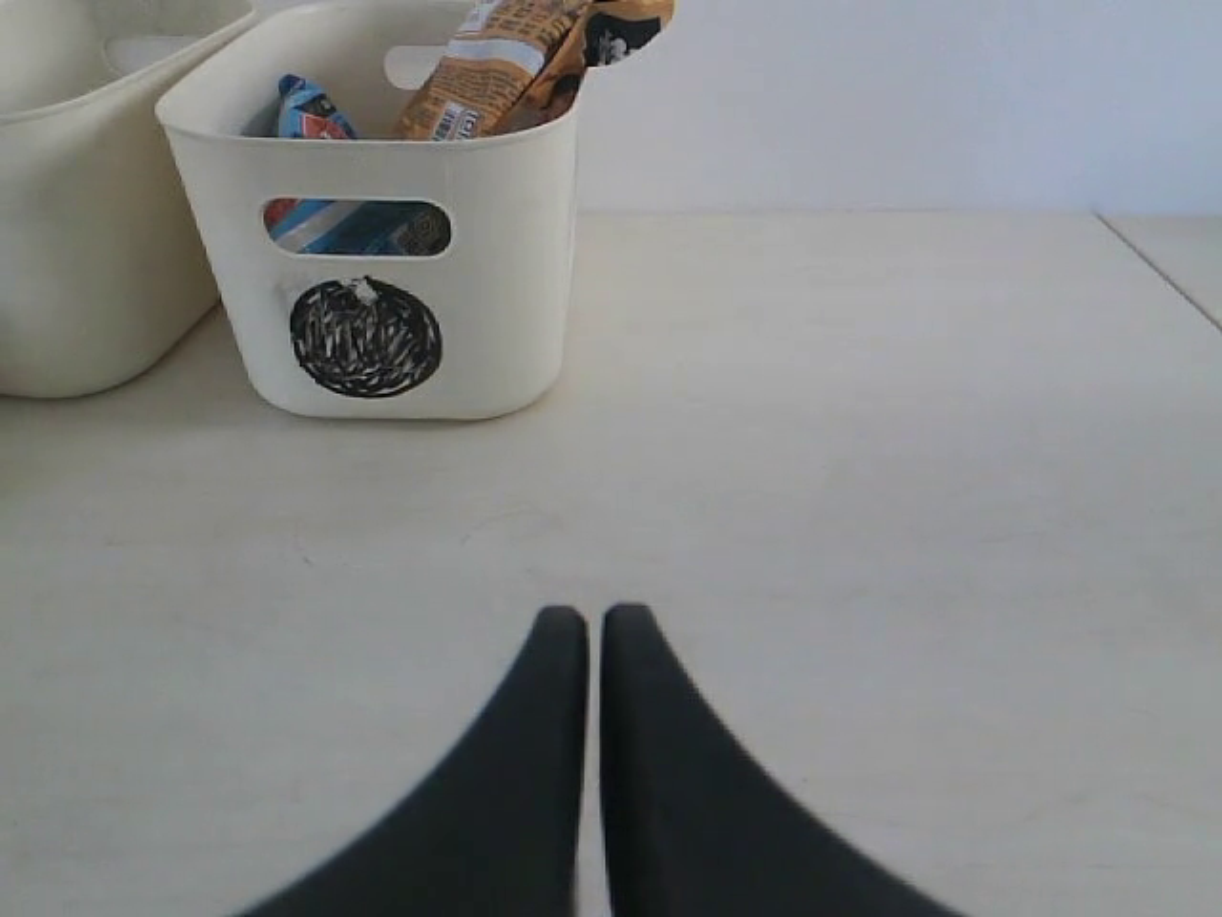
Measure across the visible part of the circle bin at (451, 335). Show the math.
Actual size: about 16.3 cm
Edge pixels: (195, 210), (573, 210)
Size in the image = 573 - 195 = 378 px
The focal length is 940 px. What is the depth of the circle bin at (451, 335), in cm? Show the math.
Depth = focal length * actual size / size in the image = 940 * 16.3 / 378 = 40.5 cm
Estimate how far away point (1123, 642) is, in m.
0.349
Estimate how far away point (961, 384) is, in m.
0.491
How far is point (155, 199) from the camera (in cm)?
46.2
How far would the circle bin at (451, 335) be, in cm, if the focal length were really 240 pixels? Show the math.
Depth = focal length * actual size / size in the image = 240 * 16.3 / 378 = 10.3 cm
